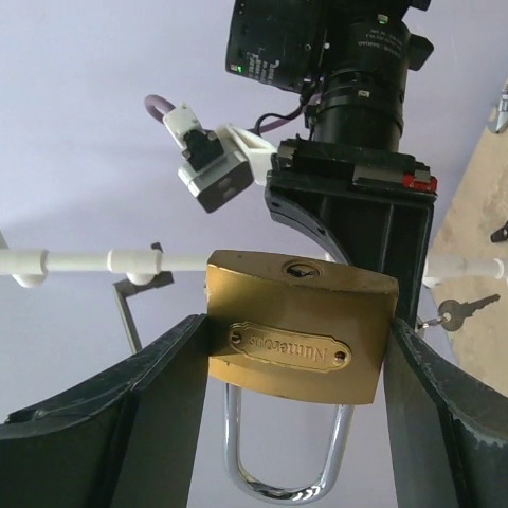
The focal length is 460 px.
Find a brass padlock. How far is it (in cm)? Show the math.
Pixel: (300, 309)
Opposite edges: (282, 397), (306, 258)
Span in pixels = √((306 − 282)² + (397 − 258)²) = 141 px
Real span ≈ 4.3 cm
Distance from the camera = focal length × real span / span in pixels = 460 × 4.3 / 141 = 14.0 cm
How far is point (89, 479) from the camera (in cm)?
6.6
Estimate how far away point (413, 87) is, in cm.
79.4
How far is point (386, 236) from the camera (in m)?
0.266
